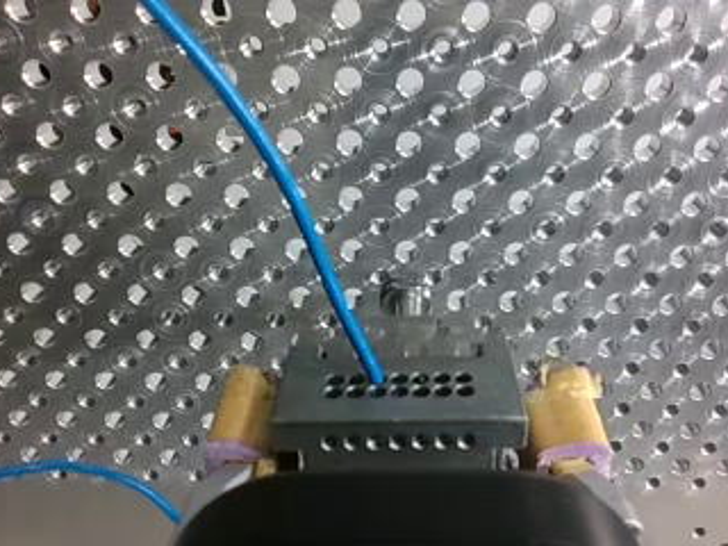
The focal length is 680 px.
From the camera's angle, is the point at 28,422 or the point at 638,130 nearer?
the point at 638,130

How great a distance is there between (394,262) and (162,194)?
0.280ft

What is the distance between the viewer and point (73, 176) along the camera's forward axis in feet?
0.802

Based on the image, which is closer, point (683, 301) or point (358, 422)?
point (358, 422)

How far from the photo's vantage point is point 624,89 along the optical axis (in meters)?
0.220

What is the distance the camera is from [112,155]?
0.240 m

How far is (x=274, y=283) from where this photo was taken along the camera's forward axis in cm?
25.9

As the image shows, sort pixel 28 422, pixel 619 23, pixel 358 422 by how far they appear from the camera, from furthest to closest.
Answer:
pixel 28 422 > pixel 619 23 > pixel 358 422

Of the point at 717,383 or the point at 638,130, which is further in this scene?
the point at 717,383

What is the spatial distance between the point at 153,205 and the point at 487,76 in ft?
0.406

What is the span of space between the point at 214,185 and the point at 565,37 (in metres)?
0.126

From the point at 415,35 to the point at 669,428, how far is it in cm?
19.0

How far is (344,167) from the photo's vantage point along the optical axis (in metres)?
0.237

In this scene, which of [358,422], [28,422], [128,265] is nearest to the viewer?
[358,422]

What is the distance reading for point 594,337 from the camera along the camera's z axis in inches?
10.33

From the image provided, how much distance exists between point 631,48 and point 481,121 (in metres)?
0.051

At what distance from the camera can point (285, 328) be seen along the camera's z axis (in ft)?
0.879

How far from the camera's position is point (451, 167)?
23.5cm

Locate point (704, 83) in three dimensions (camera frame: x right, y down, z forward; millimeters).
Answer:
(110, -61, 218)

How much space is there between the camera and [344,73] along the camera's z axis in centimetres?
22.3

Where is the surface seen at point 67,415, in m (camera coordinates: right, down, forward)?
(-0.125, 0.060, 0.295)

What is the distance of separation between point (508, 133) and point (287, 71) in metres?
0.075

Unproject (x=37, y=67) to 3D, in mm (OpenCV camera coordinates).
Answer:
(-104, -66, 228)
